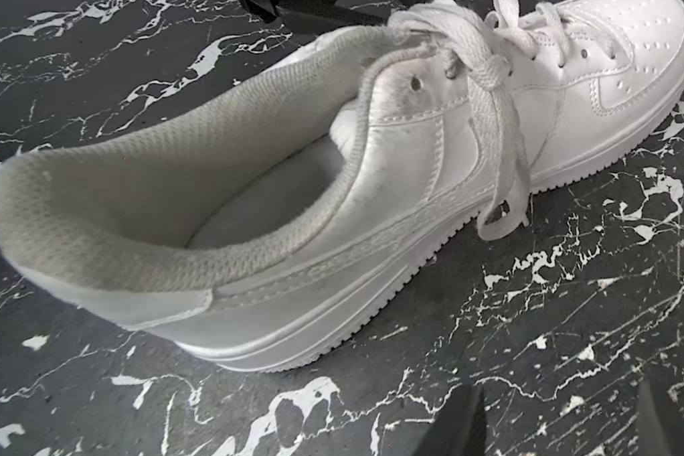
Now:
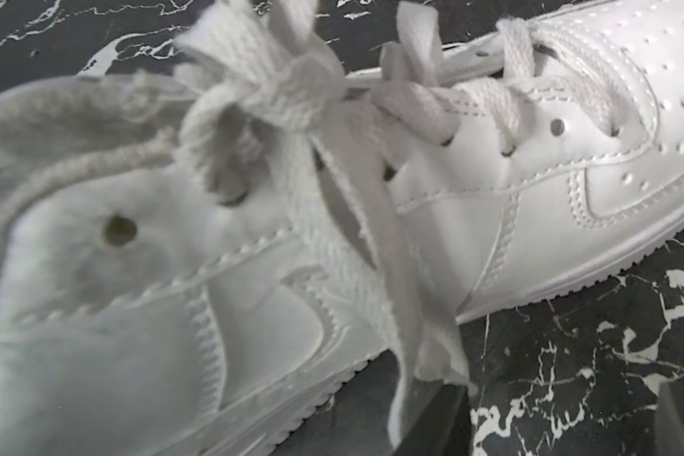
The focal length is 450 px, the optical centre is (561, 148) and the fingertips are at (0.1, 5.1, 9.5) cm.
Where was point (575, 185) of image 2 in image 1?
[594, 87]
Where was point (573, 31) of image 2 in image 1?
[578, 10]
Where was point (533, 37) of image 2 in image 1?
[558, 12]
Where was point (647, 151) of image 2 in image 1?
[629, 69]
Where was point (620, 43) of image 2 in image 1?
[606, 15]
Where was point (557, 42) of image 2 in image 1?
[570, 15]
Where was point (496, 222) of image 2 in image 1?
[554, 107]
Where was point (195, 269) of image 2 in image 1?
[439, 107]
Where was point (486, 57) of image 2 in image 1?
[537, 26]
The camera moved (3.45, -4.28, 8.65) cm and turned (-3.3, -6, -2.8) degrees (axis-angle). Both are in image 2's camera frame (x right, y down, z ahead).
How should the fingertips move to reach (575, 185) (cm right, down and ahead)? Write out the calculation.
Same point in image 1: (594, 87)
Lens distortion: small, but non-square pixels can throw off triangulation
Depth ≈ 12.2 cm
Right of the camera = (x - centre x) × depth / focal length = (575 - 561) × 12.2 / 450 = 0.4 cm
Down from the camera = (y - centre y) × depth / focal length = (185 - 148) × 12.2 / 450 = 1.0 cm
Offset = (right, down, depth) - fingertips = (0.4, 1.0, 12.2) - (0.1, 5.1, 9.5) = (0.3, -4.1, 2.7) cm
Between the fingers? no
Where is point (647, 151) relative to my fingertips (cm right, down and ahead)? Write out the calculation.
Same point in image 1: (629, 69)
Lens distortion: small, but non-square pixels can throw off triangulation
Depth ≈ 12.9 cm
Right of the camera = (x - centre x) × depth / focal length = (647 - 561) × 12.9 / 450 = 2.5 cm
Down from the camera = (y - centre y) × depth / focal length = (151 - 148) × 12.9 / 450 = 0.1 cm
Offset = (right, down, depth) - fingertips = (2.5, 0.1, 12.9) - (0.1, 5.1, 9.5) = (2.4, -5.0, 3.4) cm
Between the fingers? no
